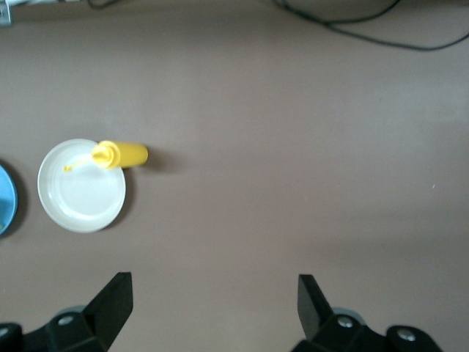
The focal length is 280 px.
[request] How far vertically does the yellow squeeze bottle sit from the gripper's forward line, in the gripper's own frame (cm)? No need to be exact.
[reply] That's 6 cm up, gripper frame.
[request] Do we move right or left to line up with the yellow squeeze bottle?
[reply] Going by the photo, left.
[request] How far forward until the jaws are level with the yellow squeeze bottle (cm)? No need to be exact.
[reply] 31 cm or so.
